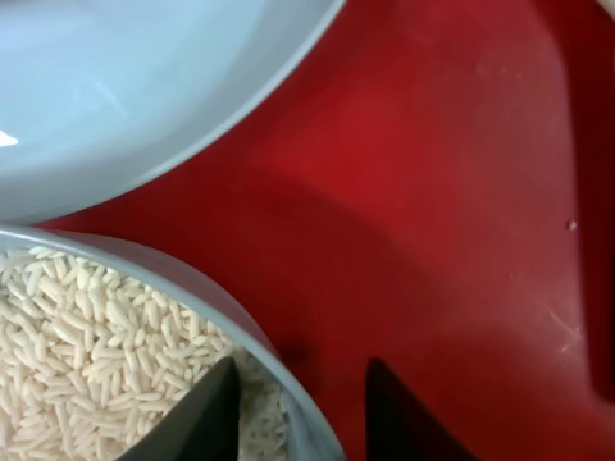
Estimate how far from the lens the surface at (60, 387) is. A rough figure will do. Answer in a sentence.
The range from the camera to the surface at (60, 387) is 93 millimetres.
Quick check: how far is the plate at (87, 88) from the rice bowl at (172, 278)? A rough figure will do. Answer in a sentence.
The distance separating the plate at (87, 88) and the rice bowl at (172, 278) is roughly 43 millimetres.
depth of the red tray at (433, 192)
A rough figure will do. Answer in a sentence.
The camera sees the red tray at (433, 192) at a depth of 103 millimetres.
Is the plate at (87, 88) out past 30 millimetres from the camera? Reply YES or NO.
YES
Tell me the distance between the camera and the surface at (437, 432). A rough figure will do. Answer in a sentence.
Relative to the camera, the surface at (437, 432) sits at a depth of 62 millimetres.
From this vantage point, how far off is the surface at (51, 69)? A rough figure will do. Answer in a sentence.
The surface at (51, 69) appears at a camera distance of 84 millimetres.
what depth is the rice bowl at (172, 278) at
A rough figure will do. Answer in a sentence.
In camera coordinates, the rice bowl at (172, 278) has a depth of 86 millimetres.
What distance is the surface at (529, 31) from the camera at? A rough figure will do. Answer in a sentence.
Measured from the camera, the surface at (529, 31) is 98 millimetres away.
